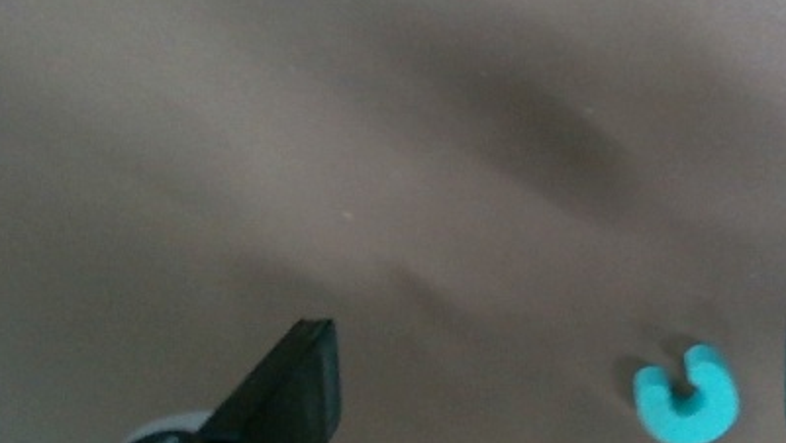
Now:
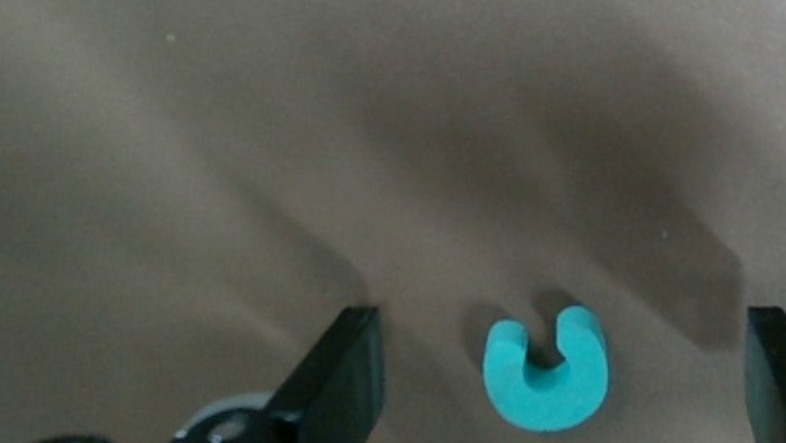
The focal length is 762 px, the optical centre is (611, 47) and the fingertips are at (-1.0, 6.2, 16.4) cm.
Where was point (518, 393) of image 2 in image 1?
[668, 420]
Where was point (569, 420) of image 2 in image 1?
[713, 434]
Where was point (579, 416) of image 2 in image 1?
[720, 429]
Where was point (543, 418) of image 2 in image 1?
[693, 435]
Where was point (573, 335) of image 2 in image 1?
[699, 368]
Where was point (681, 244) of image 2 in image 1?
[770, 276]
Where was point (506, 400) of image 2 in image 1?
[660, 427]
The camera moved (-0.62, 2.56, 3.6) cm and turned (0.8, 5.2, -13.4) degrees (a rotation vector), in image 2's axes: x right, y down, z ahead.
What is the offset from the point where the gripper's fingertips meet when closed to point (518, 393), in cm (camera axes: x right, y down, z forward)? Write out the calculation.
Same point in image 1: (668, 420)
Lens distortion: small
Without the rotation = (668, 420) rotated by (-0.8, -5.2, 13.4) degrees = (509, 429)
Shift in y = 429 - 393 = 36 px
Pixels from centre = 429 - 47 = 382 px
Depth = (focal length * move down - pixels from centre * move ahead) / shift = (762 * 2.56 - 382 * 3.6) / 36 = (1950.72 - 1375.2) / 36 = 575.52 / 36 = 16.0 cm
Right of the camera = (x - centre x) * depth / focal length = (518 - 611) * 16.0 / 762 = -2.0 cm
Down from the camera = (y - centre y) * depth / focal length = (393 - 47) * 16.0 / 762 = 7.3 cm
Offset = (right, down, depth) - fingertips = (-2.0, 7.3, 16.0) - (-1.0, 6.2, 16.4) = (-1.0, 1.1, -0.4) cm
Would closing now pinch that exact spot? yes
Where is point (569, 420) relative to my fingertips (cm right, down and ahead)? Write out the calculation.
Same point in image 1: (713, 434)
Lens distortion: small
Without the rotation = (713, 434) rotated by (-0.8, -5.2, 13.4) degrees = (551, 452)
Shift in y = 452 - 420 = 32 px
Pixels from centre = 452 - 47 = 405 px
Depth = (focal length * move down - pixels from centre * move ahead) / shift = (762 * 2.56 - 405 * 3.6) / 32 = (1950.72 - 1458) / 32 = 492.72 / 32 = 15.4 cm
Right of the camera = (x - centre x) * depth / focal length = (569 - 611) * 15.4 / 762 = -0.8 cm
Down from the camera = (y - centre y) * depth / focal length = (420 - 47) * 15.4 / 762 = 7.5 cm
Offset = (right, down, depth) - fingertips = (-0.8, 7.5, 15.4) - (-1.0, 6.2, 16.4) = (0.2, 1.3, -1.0) cm
Would closing now pinch that exact spot? maybe
